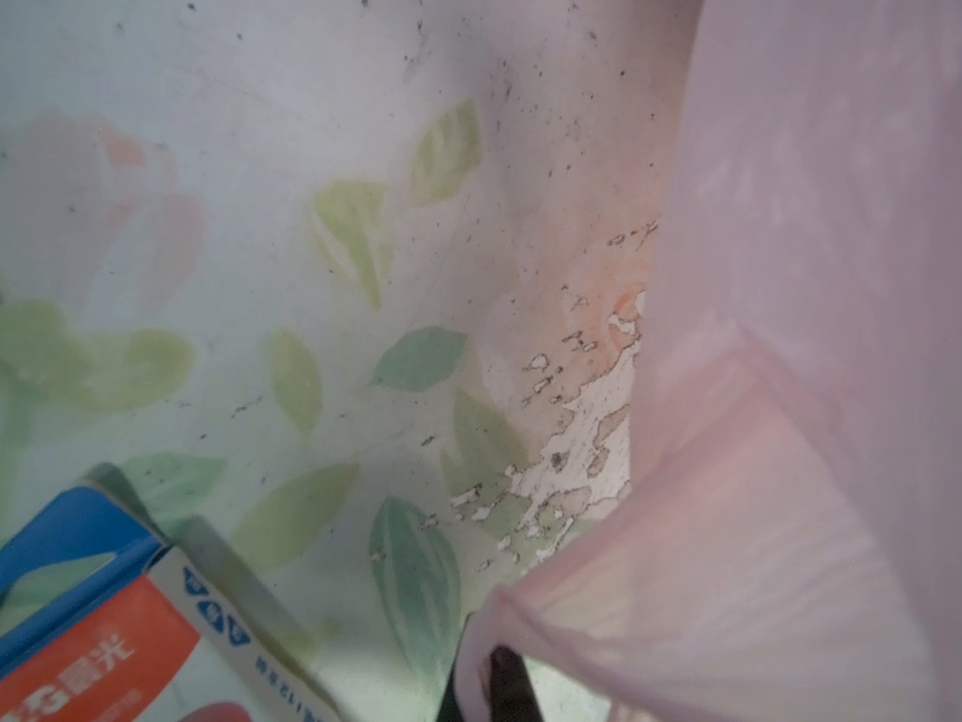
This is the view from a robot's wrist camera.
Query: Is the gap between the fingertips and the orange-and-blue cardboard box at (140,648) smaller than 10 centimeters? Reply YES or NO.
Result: YES.
